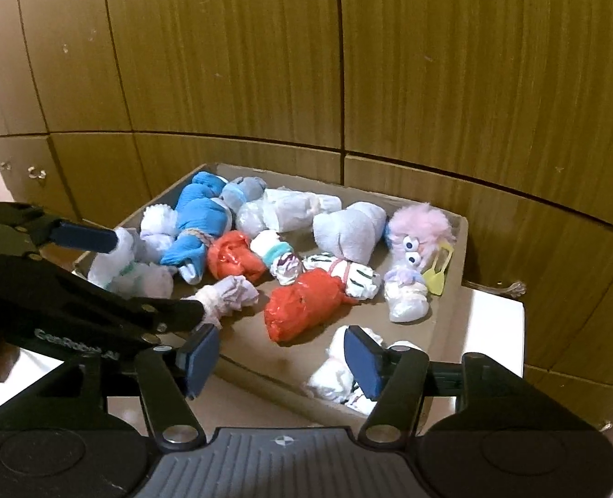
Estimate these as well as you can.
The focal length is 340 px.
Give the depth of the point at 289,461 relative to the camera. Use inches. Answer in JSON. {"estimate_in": 2.0}
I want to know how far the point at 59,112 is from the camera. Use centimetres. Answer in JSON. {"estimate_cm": 50.4}
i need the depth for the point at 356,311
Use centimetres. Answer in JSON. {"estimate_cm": 28.3}
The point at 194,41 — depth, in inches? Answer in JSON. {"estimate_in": 12.8}
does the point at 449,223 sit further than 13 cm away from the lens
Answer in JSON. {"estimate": true}
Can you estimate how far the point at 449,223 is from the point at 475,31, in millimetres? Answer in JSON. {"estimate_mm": 171}
